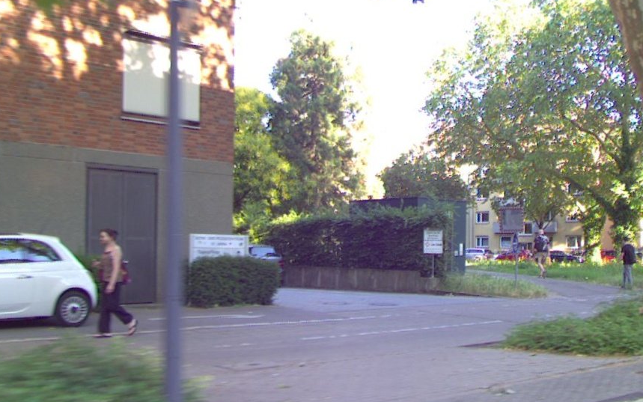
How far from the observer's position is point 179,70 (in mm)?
4525

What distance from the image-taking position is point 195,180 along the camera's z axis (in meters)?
18.1

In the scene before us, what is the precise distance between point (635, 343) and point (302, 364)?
396 cm

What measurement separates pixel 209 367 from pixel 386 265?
17.0 m

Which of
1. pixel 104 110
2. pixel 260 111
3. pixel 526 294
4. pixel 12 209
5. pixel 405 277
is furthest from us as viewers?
pixel 260 111

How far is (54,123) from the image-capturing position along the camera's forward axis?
16.0 m

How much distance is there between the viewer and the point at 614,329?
9.06 meters

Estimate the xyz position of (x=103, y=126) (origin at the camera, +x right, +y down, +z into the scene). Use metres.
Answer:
(-4.82, -1.56, 16.68)

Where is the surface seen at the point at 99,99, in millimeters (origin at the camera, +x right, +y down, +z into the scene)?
(-4896, -2125, 16644)

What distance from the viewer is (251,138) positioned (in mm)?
43938

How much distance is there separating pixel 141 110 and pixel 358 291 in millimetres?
8504

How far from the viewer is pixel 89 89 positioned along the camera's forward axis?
16523 millimetres

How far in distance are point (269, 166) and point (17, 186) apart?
90.9 feet

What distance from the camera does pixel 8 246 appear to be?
40.7ft

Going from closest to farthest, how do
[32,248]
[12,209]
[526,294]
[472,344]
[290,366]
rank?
[290,366] → [472,344] → [32,248] → [12,209] → [526,294]

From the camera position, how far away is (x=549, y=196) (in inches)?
2393

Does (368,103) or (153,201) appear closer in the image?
(153,201)

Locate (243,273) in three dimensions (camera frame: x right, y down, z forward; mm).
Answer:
(-1743, 1576, 16630)

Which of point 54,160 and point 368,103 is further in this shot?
point 368,103

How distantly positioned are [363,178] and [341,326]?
31.8 m

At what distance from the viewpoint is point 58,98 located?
634 inches

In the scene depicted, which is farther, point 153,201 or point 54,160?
point 153,201

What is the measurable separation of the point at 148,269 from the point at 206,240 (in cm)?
153
